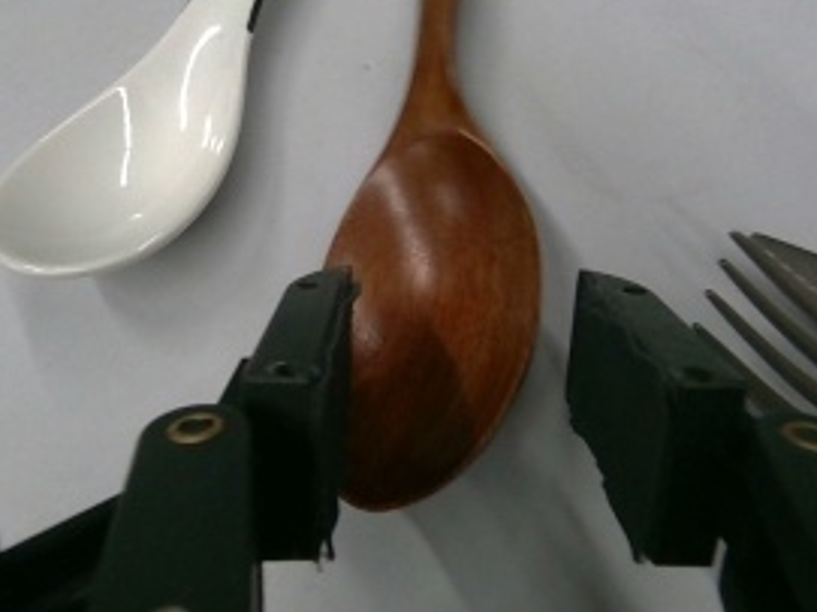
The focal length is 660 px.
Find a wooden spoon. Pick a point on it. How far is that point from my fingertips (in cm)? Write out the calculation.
Where the fingertips would meet: pixel (449, 310), depth ≈ 11.2 cm
Wooden spoon: pixel (435, 242), depth ≈ 9.8 cm
Forward = object depth - fingertip depth = 9.8 - 11.2 = -1.4 cm
Right of the fingertips ≈ -0.3 cm
Down from the fingertips ≈ -1.1 cm
Straight-line distance = sqrt(forward^2 + right^2 + down^2) = sqrt((-1.4)^2 + (-0.3)^2 + (-1.1)^2) = 1.8 cm
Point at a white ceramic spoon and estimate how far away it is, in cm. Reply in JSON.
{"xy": [113, 185], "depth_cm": 13.2}
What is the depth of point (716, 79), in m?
0.13
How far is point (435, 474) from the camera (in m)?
0.10
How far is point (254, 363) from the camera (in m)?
0.07
